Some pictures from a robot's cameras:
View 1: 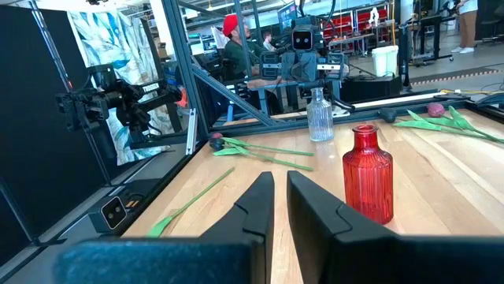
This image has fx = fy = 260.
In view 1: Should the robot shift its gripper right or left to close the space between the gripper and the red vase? right
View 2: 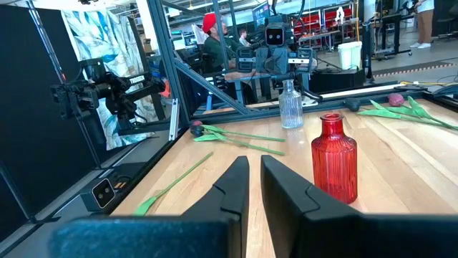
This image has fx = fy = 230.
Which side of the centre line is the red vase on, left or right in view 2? right
